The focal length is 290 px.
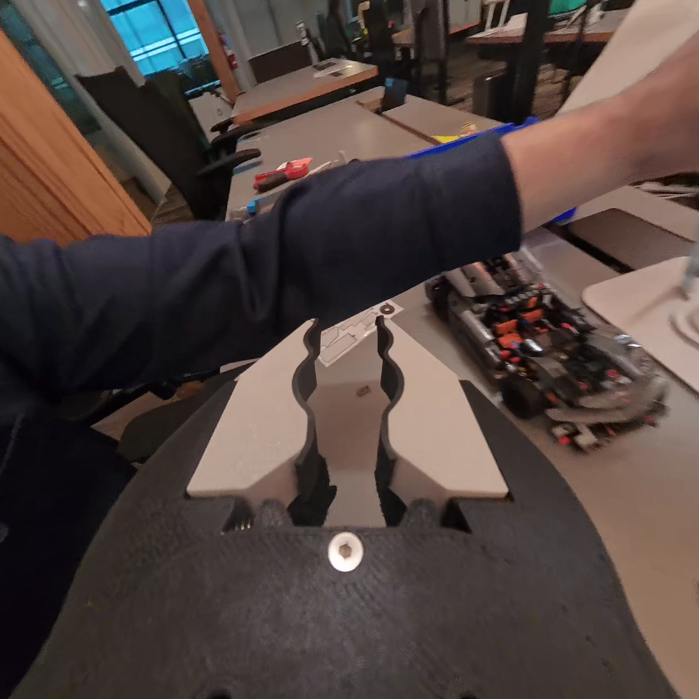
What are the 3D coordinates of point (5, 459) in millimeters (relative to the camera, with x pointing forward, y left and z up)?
(209, 246, -78)

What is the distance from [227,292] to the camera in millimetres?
235

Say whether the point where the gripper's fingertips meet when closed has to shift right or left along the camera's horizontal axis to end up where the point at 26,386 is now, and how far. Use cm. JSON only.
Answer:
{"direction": "left", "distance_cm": 25.7}

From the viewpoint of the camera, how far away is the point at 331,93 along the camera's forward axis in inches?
58.41

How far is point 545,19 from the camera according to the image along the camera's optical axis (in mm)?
689

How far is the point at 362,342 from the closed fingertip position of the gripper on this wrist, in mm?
273

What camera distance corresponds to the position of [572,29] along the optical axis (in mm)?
1574

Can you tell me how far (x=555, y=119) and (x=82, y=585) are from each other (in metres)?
0.275

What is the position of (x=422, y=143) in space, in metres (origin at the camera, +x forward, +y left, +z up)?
(0.806, -0.201, 0.567)

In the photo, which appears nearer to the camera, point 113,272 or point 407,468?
point 407,468

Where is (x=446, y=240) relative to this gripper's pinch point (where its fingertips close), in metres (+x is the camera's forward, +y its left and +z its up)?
(0.054, -0.068, 0.062)

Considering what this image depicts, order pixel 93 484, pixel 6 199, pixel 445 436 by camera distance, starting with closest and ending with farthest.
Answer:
pixel 445 436, pixel 93 484, pixel 6 199

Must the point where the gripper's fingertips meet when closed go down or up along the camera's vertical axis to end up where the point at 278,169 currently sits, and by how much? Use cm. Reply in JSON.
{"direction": "up", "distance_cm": 56.8}

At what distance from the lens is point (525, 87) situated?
0.787 meters

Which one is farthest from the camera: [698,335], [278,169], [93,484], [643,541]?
[278,169]

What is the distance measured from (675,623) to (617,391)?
0.157 metres

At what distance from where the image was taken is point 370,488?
0.968 ft

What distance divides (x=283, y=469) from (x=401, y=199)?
0.637 ft

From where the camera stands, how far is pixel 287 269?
0.229 metres

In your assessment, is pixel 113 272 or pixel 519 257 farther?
pixel 519 257

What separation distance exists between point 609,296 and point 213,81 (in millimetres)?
5978

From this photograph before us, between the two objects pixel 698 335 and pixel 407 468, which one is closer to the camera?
pixel 407 468

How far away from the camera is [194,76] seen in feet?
14.216

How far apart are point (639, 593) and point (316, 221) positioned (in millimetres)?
352

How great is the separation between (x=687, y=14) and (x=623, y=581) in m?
0.497

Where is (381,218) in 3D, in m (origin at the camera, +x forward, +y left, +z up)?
(0.206, -0.023, 0.092)

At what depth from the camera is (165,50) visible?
4.381 m
